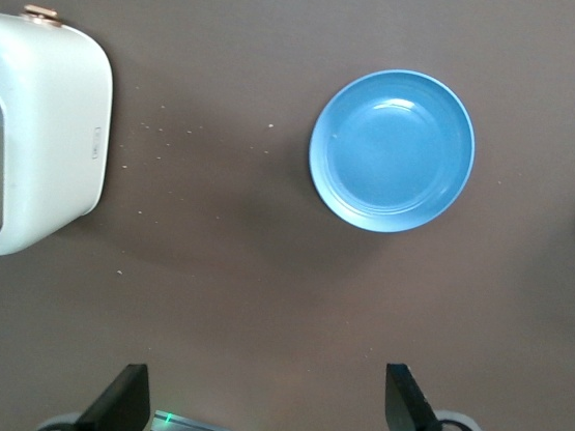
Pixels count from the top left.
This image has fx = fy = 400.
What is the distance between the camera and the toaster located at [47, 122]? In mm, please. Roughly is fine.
About 374 mm.
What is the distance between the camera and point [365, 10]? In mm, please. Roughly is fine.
About 455 mm.
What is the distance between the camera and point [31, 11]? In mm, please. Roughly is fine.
About 426 mm.
